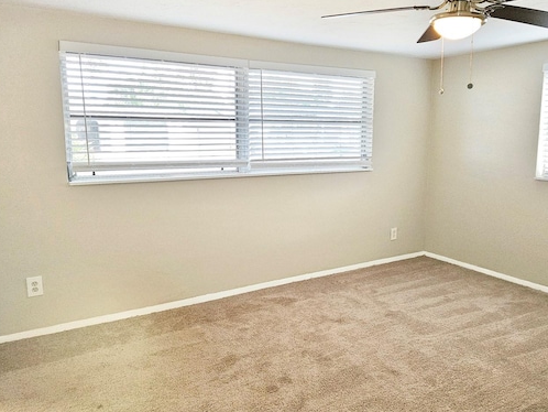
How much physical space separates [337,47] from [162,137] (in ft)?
5.90

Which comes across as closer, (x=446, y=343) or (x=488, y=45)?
(x=446, y=343)

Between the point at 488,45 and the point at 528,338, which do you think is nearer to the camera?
the point at 528,338

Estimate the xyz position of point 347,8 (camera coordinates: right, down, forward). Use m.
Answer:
(0.45, -1.21, 2.52)

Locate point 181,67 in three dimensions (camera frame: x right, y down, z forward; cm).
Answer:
(-69, -104, 321)

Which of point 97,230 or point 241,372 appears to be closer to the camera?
point 241,372

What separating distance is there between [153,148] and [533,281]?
136 inches

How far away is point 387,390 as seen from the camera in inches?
90.1

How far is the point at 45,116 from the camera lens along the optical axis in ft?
9.37

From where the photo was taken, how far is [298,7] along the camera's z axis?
2.55 m

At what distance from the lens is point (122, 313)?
328 cm

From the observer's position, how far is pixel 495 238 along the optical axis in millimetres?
3980

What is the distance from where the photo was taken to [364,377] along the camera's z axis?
242 cm

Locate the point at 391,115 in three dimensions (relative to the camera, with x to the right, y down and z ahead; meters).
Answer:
(1.21, -0.94, 4.26)

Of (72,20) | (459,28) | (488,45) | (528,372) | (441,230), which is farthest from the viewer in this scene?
(441,230)

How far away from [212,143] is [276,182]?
68 cm

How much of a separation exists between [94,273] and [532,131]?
377 cm

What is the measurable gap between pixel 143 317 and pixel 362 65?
2.95 metres

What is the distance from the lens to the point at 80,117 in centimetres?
295

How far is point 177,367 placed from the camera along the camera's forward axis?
2587 millimetres

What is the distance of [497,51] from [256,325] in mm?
3248

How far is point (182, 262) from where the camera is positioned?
344cm

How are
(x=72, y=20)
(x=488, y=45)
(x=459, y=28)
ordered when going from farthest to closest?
(x=488, y=45) > (x=72, y=20) > (x=459, y=28)
